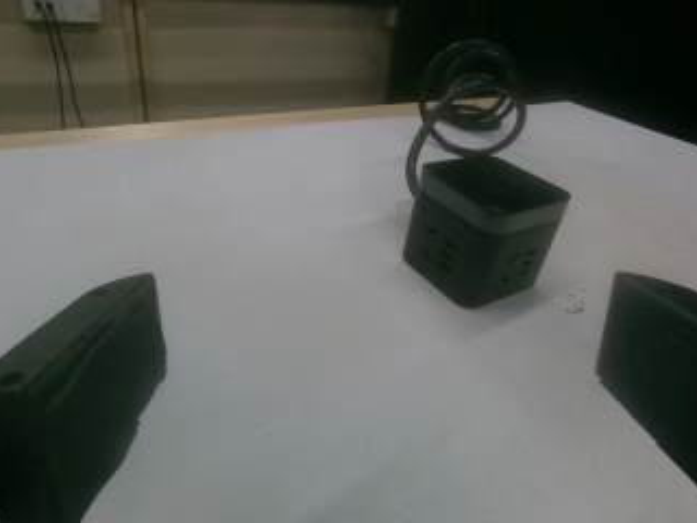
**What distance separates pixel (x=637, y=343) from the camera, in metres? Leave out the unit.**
0.078

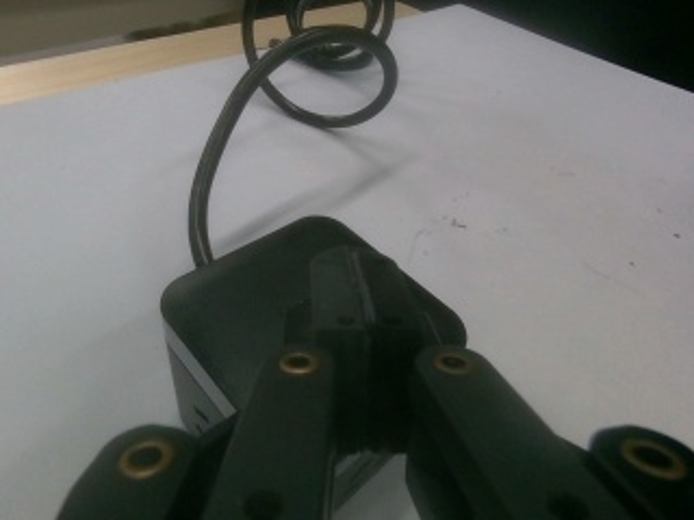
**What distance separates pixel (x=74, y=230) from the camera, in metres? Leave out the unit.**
0.195

